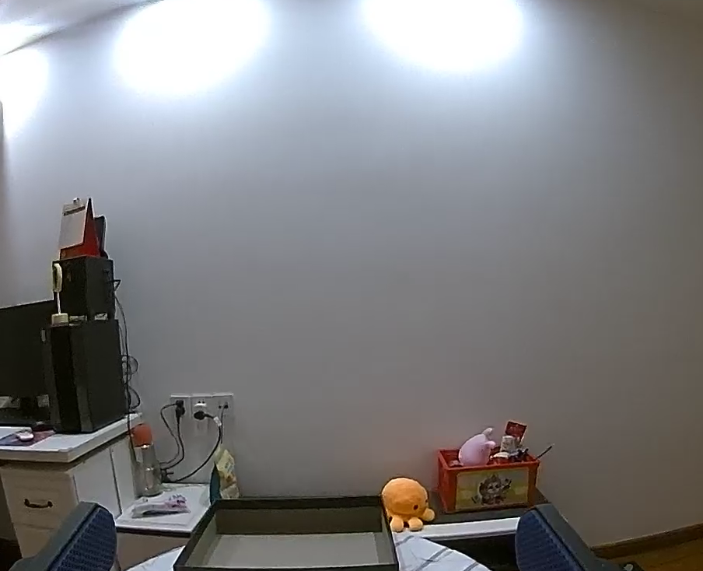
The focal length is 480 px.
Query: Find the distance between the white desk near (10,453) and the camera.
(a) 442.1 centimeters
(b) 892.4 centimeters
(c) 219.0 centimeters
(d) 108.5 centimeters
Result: (d)
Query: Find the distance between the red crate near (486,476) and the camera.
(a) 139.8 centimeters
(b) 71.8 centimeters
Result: (a)
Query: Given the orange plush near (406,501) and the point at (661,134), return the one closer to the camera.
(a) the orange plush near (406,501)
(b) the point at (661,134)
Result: (a)
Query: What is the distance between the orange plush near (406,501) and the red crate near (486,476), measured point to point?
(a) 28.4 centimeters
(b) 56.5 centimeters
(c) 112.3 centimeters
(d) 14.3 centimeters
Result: (a)
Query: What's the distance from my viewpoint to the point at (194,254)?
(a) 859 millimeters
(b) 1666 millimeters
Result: (b)
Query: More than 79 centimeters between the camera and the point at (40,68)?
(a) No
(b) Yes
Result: (b)
